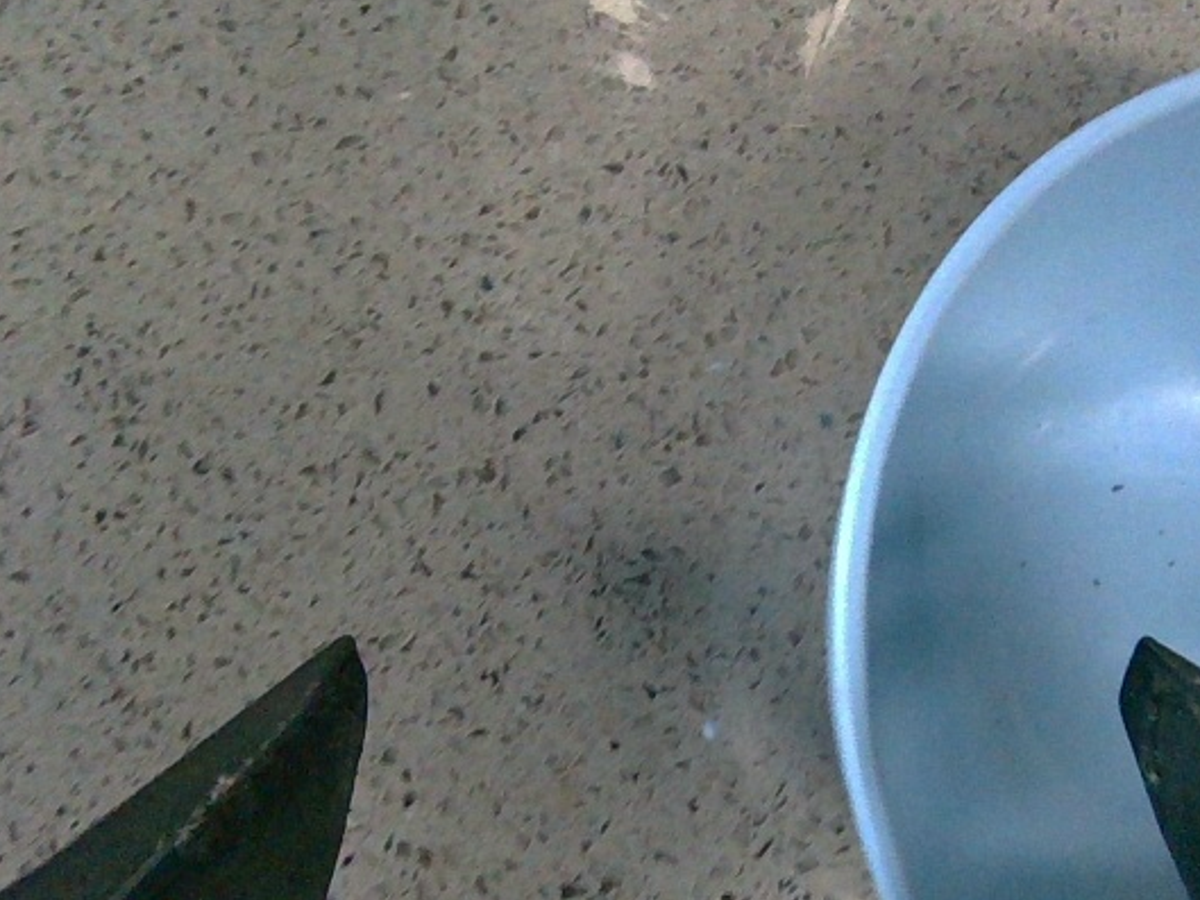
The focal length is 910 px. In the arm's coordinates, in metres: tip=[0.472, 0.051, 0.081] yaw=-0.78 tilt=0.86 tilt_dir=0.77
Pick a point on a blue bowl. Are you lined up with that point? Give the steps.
Blue bowl: pixel (1126, 581)
Where the gripper would land if lowered vertically: (696, 703)
Gap right in the picture: about 0.069 m
Gap up in the picture: about 0.020 m
Picture right, in the arm's axes = (cos(yaw), sin(yaw)) = (cos(-0.78), sin(-0.78)) = (0.711, -0.703)
Picture up, in the arm's axes = (-sin(yaw), cos(yaw)) = (0.703, 0.711)
Move = gap right * picture right + gap up * picture up = 0.069 * (0.711, -0.703) + 0.020 * (0.703, 0.711) = (0.063, -0.034) m
Target = tip + move = (0.472, 0.051) + (0.063, -0.034) = (0.535, 0.017) m
Distance to move = sqrt(0.063^2 + (-0.034)^2) = 0.072 m
Lined up (within 0.02 m)? 0.072 >= 0.02, so no
